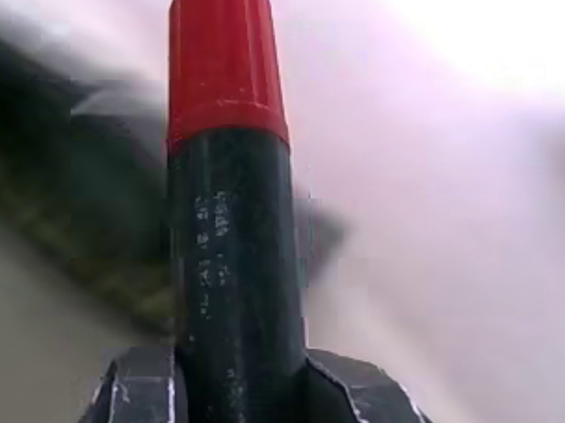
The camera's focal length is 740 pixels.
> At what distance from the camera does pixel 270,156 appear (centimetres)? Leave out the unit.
10.3
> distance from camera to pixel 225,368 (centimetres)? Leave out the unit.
8.5
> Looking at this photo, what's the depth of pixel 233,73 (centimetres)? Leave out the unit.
10.8
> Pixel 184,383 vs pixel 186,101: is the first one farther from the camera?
no
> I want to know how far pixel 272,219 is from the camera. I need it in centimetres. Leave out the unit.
9.8
